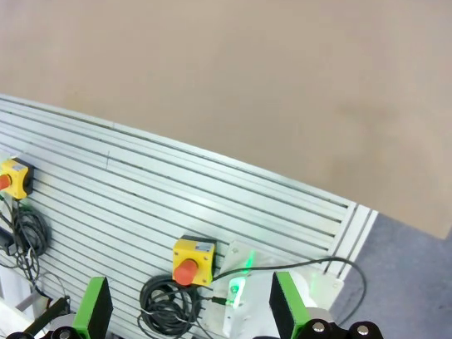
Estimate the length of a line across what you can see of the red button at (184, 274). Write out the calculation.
Real span ≈ 4.7 cm
Endpoints: (179, 283), (192, 260)
Apparent span = √((192 - 179)² + (283 - 260)²) = 26 px
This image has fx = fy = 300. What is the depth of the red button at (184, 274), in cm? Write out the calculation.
Distance = focal length × real span / apparent span = 300 × 4.7 / 26 = 54.2 cm
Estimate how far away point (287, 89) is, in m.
0.337
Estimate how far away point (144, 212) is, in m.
0.625
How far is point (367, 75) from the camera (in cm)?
29.7
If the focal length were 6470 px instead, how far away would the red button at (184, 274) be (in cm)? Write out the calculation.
Distance = focal length × real span / apparent span = 6470 × 4.7 / 26 = 1169.6 cm
